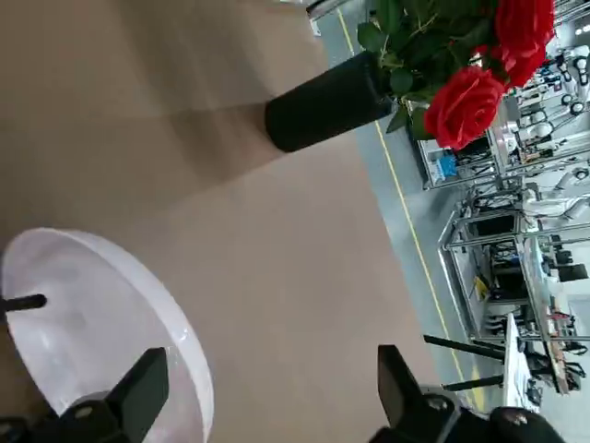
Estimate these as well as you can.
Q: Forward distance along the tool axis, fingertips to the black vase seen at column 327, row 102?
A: approx. 38.2 cm
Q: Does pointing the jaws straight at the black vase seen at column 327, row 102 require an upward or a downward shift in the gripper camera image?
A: up
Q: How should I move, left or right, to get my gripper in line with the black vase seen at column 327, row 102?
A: right
